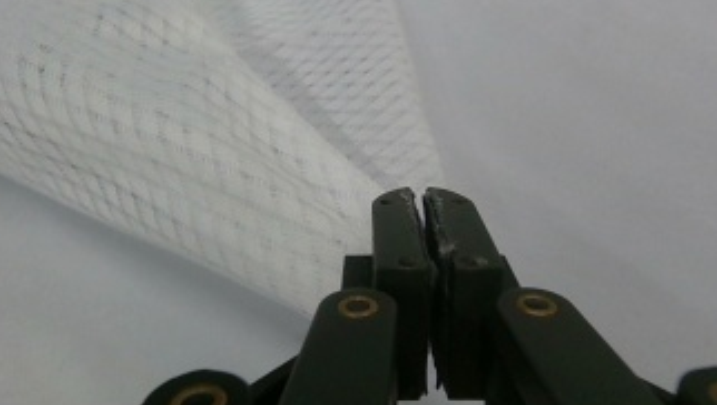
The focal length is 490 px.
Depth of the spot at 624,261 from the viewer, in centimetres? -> I'd estimate 13.6cm.
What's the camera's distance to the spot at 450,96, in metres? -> About 0.170m from the camera.
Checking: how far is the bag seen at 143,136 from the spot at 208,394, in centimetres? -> Estimated: 10.3cm.
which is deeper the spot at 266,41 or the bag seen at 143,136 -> The spot at 266,41 is the farther one.
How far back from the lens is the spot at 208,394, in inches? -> Maybe 2.3in.
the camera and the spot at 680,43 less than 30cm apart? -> yes
